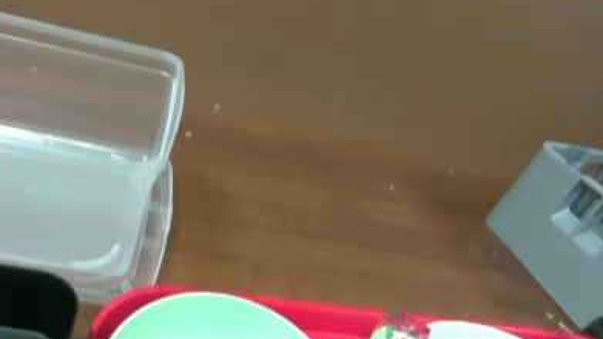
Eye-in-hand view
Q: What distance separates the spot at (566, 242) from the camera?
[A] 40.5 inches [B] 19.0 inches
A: [B] 19.0 inches
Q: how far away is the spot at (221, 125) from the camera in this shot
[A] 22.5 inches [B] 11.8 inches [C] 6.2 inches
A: [A] 22.5 inches
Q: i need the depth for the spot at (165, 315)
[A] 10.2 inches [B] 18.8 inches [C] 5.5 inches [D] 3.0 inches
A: [A] 10.2 inches
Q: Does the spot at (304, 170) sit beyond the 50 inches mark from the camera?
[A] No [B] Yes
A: [A] No
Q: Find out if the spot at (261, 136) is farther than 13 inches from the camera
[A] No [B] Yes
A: [B] Yes
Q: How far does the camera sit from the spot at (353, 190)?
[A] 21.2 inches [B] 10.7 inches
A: [A] 21.2 inches
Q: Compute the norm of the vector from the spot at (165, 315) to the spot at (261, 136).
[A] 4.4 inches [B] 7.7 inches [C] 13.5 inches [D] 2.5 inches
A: [C] 13.5 inches
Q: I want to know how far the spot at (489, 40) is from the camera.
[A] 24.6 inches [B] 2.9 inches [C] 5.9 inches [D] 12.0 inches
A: [A] 24.6 inches
